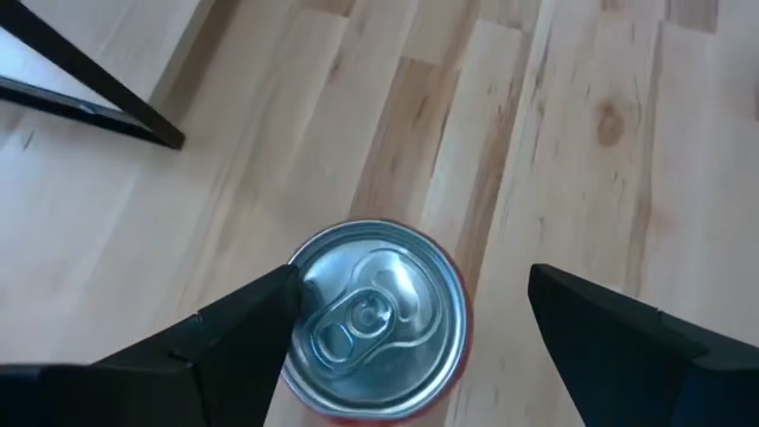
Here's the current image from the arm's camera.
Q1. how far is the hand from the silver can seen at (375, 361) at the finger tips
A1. 24 millimeters

